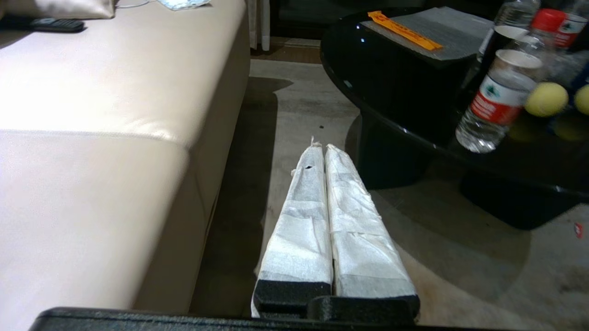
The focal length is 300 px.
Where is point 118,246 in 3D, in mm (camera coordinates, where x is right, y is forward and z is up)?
(-203, 346, -88)

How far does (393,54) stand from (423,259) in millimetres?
569

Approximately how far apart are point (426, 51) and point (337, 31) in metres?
0.26

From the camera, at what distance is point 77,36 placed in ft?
2.39

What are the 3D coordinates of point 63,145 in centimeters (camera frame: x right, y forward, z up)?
(-35.9, 46.3, 3.9)

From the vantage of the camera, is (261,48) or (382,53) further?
(261,48)

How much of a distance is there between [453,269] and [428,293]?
11.6 cm

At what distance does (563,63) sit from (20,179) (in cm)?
109.0

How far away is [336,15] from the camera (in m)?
1.78

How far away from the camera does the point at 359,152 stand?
0.91 meters

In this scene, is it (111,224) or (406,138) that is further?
(406,138)

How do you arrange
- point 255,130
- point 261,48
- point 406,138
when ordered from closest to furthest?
point 406,138
point 255,130
point 261,48

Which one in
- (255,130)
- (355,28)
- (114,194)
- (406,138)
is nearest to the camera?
(114,194)

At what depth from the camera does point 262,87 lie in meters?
1.44

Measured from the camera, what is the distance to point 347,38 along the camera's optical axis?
0.84 m

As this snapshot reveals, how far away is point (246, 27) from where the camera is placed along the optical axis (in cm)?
102.0

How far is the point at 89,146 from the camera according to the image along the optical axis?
0.47 m

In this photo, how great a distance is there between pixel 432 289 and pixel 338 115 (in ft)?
2.58

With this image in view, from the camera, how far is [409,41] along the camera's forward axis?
84.3cm

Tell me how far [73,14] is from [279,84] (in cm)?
85.1

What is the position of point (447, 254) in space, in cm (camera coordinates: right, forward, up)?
(44.1, 85.2, -24.2)

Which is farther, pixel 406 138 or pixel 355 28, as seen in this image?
pixel 355 28

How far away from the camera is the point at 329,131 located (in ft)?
4.03
